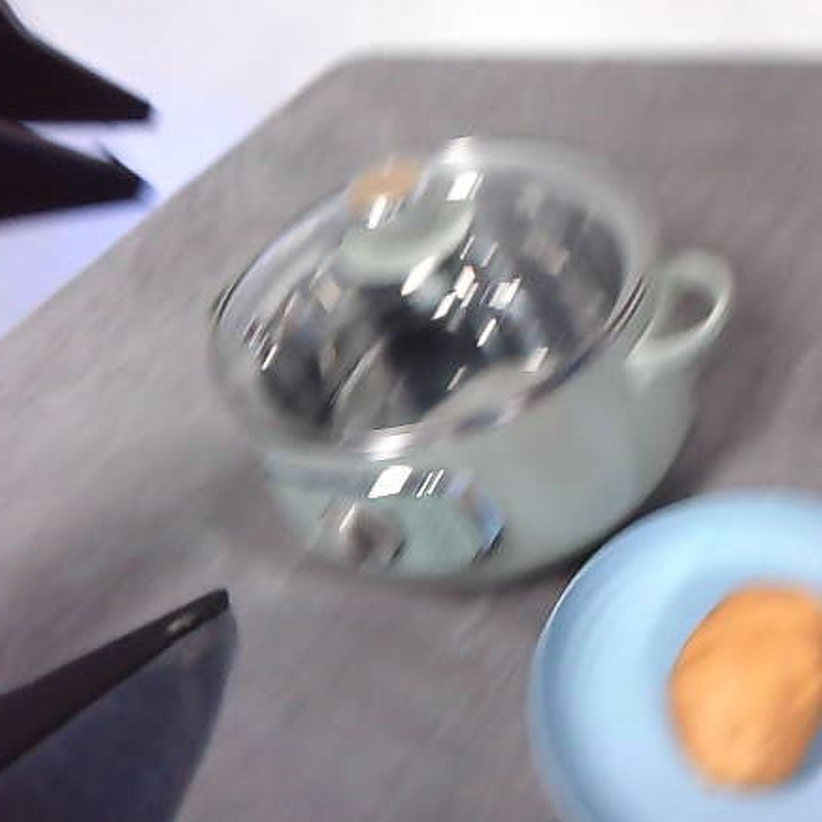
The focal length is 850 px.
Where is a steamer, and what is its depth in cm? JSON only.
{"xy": [485, 361], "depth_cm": 54.3}
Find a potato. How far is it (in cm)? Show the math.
Position in the image: (751, 685)
Edges: (750, 585), (750, 787)
Size in the image = 787 - 585 = 202 px
Actual size: about 8.1 cm
Depth = focal length * actual size / size in the image = 850 * 8.1 / 202 = 34.1 cm
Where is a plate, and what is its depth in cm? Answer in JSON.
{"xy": [615, 756], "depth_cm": 38.4}
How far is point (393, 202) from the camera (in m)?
0.401
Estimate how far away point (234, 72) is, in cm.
104.1
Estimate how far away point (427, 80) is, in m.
0.930
